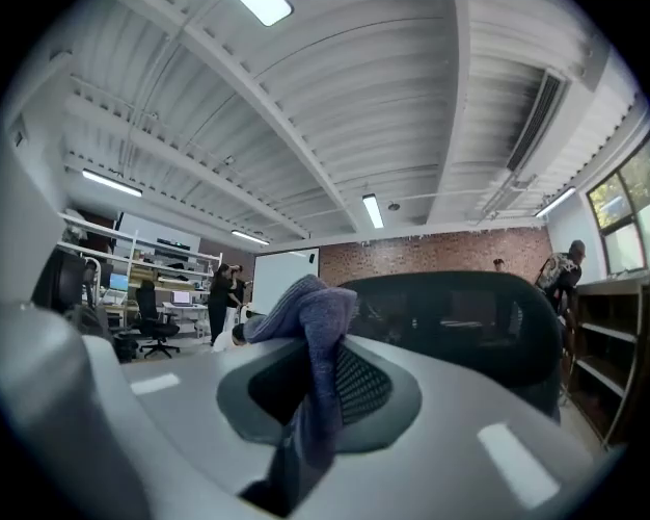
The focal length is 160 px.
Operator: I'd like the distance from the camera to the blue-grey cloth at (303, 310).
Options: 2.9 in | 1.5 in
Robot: 2.9 in
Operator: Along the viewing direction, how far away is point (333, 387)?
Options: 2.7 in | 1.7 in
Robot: 2.7 in
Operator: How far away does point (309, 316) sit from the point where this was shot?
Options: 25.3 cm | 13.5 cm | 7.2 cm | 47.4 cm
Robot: 7.2 cm
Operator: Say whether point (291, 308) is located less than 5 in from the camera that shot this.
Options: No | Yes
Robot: Yes
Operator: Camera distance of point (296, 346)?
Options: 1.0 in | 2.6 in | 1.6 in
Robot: 2.6 in
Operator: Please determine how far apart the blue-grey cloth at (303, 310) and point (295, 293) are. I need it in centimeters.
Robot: 0.9 cm
